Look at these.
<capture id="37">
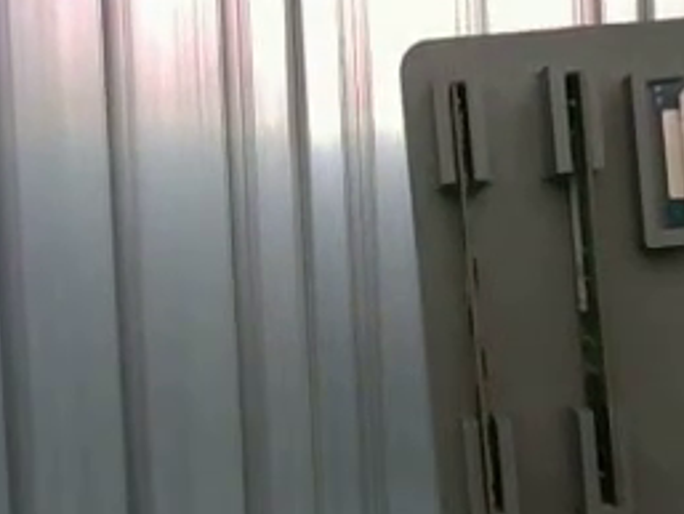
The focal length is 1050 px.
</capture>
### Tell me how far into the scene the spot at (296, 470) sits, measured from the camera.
35.4 centimeters

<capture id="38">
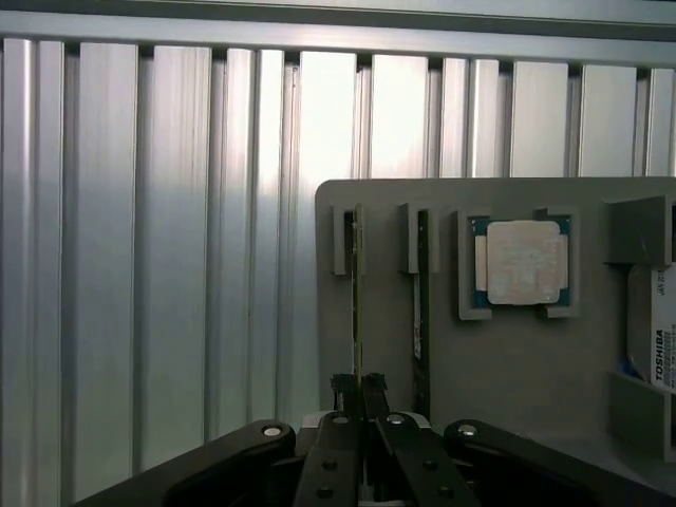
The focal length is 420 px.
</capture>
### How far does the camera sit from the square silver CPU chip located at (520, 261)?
21.3 centimeters

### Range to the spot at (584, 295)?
22.7 centimeters

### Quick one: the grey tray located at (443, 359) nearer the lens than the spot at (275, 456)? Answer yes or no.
no

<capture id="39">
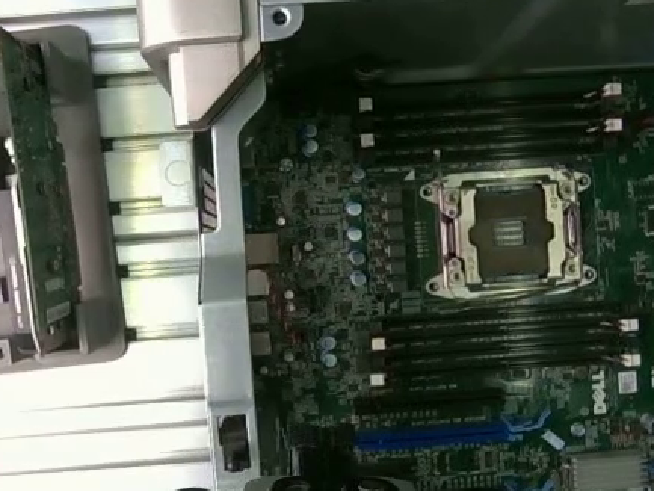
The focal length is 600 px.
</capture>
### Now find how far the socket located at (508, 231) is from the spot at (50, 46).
28.2 centimeters

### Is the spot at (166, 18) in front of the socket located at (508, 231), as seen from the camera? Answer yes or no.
yes

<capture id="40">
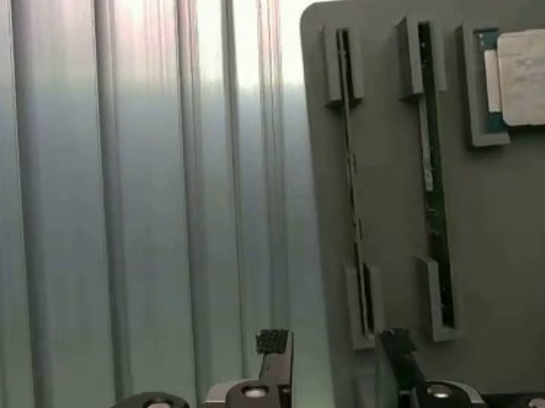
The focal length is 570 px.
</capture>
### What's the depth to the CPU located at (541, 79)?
25.1 centimeters

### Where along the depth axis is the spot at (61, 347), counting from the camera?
28.7 centimeters

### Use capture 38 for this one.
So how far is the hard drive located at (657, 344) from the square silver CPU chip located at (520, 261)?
7.6 centimeters

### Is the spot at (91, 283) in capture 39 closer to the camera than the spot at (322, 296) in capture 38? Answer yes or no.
no

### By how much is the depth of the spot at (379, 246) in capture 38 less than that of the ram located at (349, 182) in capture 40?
4.1 centimeters

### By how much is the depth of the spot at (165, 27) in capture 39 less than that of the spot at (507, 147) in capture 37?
14.1 centimeters

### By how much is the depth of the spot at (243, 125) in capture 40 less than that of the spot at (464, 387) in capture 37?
6.6 centimeters

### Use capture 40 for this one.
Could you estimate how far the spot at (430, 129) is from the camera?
25.4 centimeters

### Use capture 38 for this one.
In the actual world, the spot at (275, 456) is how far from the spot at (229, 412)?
14.7 centimeters

